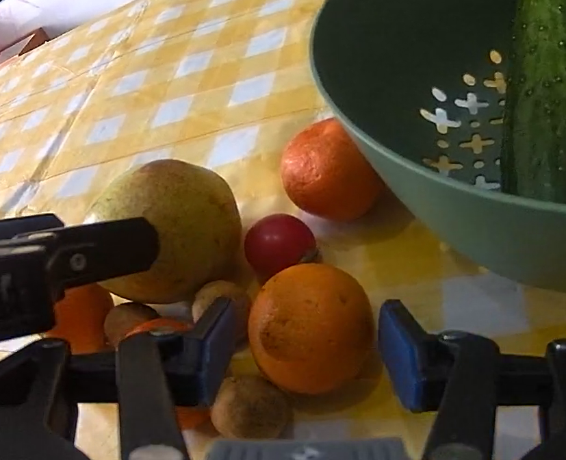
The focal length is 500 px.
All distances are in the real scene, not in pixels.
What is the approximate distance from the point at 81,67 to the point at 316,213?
381 mm

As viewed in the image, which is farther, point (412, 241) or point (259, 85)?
point (259, 85)

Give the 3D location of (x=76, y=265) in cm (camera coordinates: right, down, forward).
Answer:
(-6.0, 1.1, 14.2)

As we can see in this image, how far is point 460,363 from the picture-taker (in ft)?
0.28

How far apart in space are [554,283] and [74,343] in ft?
0.61

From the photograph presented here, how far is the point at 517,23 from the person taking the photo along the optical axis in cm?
19.4

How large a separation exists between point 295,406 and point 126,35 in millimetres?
429

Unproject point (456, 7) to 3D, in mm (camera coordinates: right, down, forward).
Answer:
(83, -105, 219)

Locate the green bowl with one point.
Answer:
[453,235]

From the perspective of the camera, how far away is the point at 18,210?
1.121 feet

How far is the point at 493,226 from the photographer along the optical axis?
4.48 inches

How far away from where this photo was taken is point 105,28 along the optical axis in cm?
52.5

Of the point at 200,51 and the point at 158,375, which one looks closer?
the point at 158,375

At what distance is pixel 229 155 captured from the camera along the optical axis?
0.920ft

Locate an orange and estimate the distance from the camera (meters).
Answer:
(311, 327), 0.134 meters

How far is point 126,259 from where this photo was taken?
0.527 ft

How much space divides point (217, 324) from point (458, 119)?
164 mm

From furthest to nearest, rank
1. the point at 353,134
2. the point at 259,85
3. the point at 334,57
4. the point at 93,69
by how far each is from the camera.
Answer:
the point at 93,69, the point at 259,85, the point at 334,57, the point at 353,134

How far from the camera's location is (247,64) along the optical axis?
1.118 ft
